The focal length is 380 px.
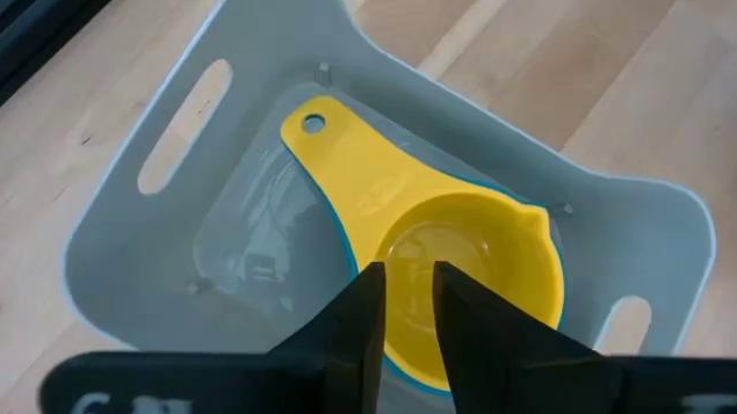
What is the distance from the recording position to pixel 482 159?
0.196m

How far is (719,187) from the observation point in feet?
0.744

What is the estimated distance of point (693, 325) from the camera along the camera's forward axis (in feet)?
0.715

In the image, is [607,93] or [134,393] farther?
[607,93]

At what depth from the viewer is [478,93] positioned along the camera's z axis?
21.6 centimetres

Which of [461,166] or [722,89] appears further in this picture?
[722,89]

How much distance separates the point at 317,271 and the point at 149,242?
0.261 ft

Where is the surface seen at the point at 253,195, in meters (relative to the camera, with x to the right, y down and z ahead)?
(-0.060, -0.006, 0.198)

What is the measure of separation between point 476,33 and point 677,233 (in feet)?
0.481

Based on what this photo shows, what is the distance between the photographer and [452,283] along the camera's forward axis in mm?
88

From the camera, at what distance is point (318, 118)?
0.538 ft

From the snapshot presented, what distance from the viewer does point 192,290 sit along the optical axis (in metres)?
0.179

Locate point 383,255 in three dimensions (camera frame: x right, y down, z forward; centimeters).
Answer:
(0.6, 2.0, 15.8)

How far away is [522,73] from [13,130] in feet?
0.898

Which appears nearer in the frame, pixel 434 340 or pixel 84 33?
pixel 434 340

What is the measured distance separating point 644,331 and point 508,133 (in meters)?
0.152

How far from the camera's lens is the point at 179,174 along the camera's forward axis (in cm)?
15.1
